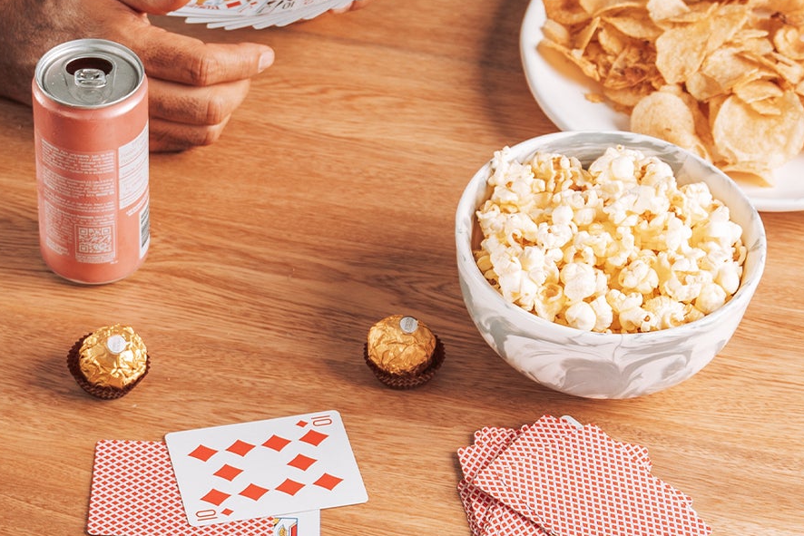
Question: Please check if the white ceramic bowl's width goes beyond 10 centimeters.
Answer: yes

Question: Please check if the pink soda can at pixel (91, 160)'s width goes beyond 4 centimeters.
Answer: yes

Question: I need the length of the pink soda can at pixel (91, 160). Tell me briefly.
Answer: Roughly 12.4 centimeters at its longest.

Question: Give the 3D distance separating the white ceramic bowl at pixel (606, 347) and the pink soda can at pixel (91, 160). Tell me briefly.
Answer: Just about 27.6 centimeters.

